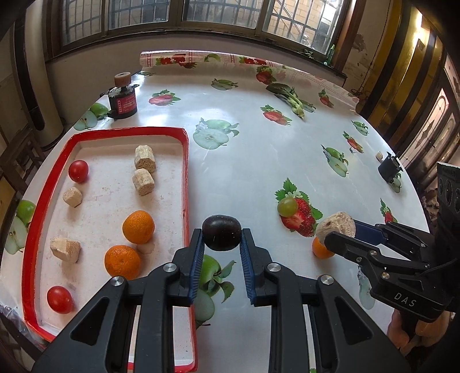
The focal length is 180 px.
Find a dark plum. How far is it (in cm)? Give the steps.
Position in the image: (221, 233)
Edges: (202, 233), (241, 233)
Apparent span = 241 − 202 = 39 px
Actual span ≈ 2.6 cm
Depth = focal length × actual span / apparent span = 180 × 2.6 / 39 = 12.0 cm
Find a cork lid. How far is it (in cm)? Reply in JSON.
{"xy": [122, 80], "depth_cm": 24.6}
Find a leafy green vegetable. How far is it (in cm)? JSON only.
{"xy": [290, 99], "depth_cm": 43.7}
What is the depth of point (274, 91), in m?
0.478
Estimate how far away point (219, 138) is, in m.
0.297
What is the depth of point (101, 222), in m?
0.174
